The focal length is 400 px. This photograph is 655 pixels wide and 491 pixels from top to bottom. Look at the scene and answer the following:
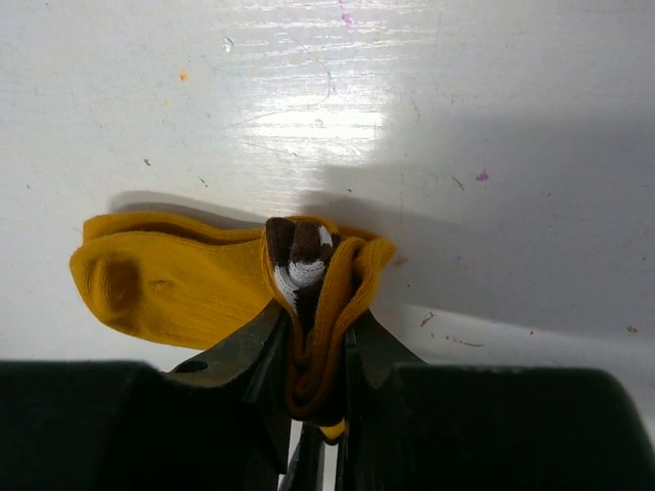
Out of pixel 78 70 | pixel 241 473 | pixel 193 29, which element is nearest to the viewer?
pixel 241 473

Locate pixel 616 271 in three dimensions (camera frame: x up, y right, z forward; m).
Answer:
(-0.008, 0.079, 0.112)

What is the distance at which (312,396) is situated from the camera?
0.115 m

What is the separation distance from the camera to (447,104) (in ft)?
0.339

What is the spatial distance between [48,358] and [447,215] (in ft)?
1.198

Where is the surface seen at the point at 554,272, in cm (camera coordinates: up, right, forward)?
(-0.9, 6.5, 11.9)

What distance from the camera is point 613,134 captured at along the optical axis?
93 millimetres

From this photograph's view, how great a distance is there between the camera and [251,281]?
16.2 cm

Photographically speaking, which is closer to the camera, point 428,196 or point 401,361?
point 401,361

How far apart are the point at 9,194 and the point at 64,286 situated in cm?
6.5

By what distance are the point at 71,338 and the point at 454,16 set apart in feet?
1.053

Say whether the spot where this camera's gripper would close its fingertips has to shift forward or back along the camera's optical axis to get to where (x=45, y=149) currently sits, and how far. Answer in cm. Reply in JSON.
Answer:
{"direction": "forward", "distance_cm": 2.6}

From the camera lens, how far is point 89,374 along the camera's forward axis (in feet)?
0.110

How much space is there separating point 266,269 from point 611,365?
117 mm

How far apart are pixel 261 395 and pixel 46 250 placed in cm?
22.4

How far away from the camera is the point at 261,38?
0.365ft

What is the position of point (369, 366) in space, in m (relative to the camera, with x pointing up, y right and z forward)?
(-0.023, 0.006, 0.075)

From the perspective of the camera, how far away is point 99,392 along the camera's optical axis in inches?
1.28

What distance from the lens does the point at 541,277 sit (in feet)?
0.400

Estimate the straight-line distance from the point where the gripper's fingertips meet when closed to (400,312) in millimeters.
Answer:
31

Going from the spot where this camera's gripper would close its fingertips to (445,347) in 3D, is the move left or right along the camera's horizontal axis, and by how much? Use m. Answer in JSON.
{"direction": "right", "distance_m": 0.048}

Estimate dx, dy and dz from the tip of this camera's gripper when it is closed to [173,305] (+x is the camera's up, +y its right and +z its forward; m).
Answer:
(-0.012, -0.073, 0.045)

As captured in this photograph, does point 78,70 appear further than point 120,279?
No

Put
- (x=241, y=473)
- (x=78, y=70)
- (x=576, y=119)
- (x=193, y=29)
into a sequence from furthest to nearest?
1. (x=78, y=70)
2. (x=193, y=29)
3. (x=576, y=119)
4. (x=241, y=473)

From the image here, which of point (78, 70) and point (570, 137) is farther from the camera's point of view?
point (78, 70)

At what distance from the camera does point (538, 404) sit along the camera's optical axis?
0.032 m

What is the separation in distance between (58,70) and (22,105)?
0.112 feet
